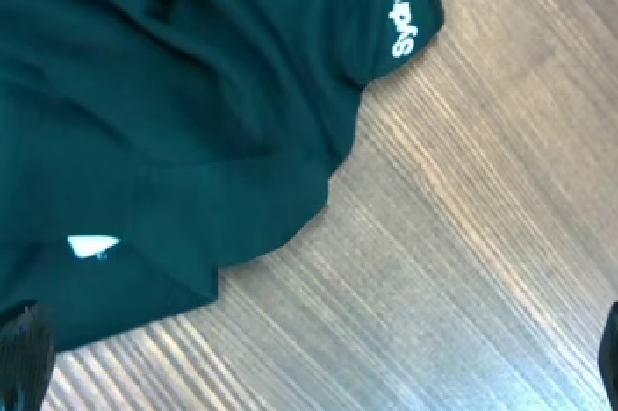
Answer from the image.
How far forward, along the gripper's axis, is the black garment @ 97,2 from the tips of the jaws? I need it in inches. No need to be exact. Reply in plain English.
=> 5 inches in the pointing direction.
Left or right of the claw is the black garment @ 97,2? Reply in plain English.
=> Should be left.
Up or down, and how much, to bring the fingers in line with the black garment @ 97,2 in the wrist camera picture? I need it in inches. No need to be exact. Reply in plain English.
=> The black garment @ 97,2 is 1 inch up.
